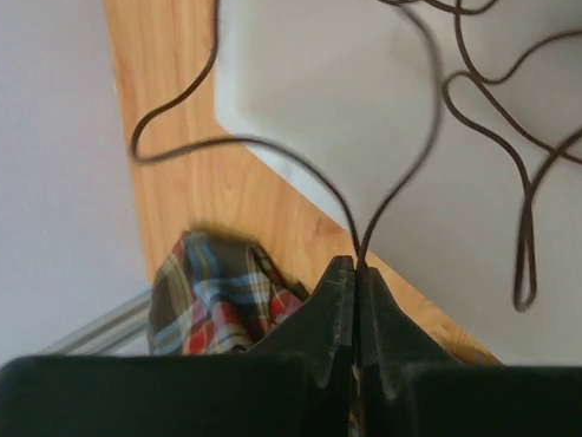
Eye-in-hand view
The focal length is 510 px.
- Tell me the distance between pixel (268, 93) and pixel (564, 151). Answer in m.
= 0.098
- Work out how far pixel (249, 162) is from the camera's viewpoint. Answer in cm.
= 32.4
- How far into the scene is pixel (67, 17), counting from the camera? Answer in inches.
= 14.8
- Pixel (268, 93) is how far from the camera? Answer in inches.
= 6.3
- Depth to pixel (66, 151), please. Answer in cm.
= 44.2
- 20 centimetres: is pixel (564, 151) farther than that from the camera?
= No
